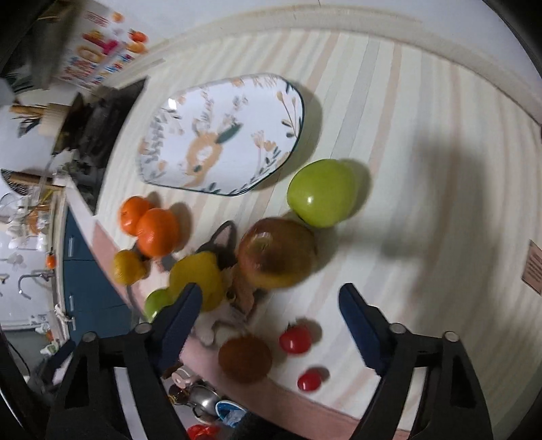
Query: Which is closer to where the photo was taken from, pixel column 382, row 289 or pixel column 299, row 66?
(A) pixel column 382, row 289
(B) pixel column 299, row 66
Result: A
Query: Which is closer to where the photo was taken from, pixel column 225, row 319 or pixel column 350, row 293?
(A) pixel column 225, row 319
(B) pixel column 350, row 293
Result: B
Query: Which is closer to where the photo was taken from, pixel column 355, row 61 or pixel column 301, row 54?
(A) pixel column 355, row 61
(B) pixel column 301, row 54
Result: A
Query: distance from pixel column 382, row 289 to pixel column 299, row 66?
(A) 11.2 in
(B) 24.1 in
(C) 2.4 in
(D) 5.2 in
Result: A
Query: I need to know if pixel column 145, row 292 is closer than 20 in to the camera.
(A) Yes
(B) No
Result: A
Query: How far is pixel column 355, row 61 away from pixel column 225, row 319?
(A) 31.3 in
(B) 14.3 in
(C) 68.8 in
Result: B
